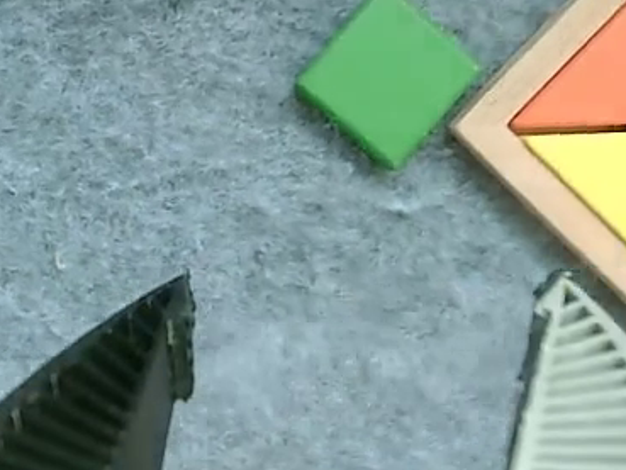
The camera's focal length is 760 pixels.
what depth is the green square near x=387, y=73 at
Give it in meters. 0.199 m
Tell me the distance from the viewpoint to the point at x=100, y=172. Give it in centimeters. 20.5 cm
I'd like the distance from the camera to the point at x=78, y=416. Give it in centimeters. 9.6 cm
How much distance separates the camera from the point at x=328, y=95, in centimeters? 19.8 cm
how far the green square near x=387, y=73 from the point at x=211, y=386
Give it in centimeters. 9.8 cm
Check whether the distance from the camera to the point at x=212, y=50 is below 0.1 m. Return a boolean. false
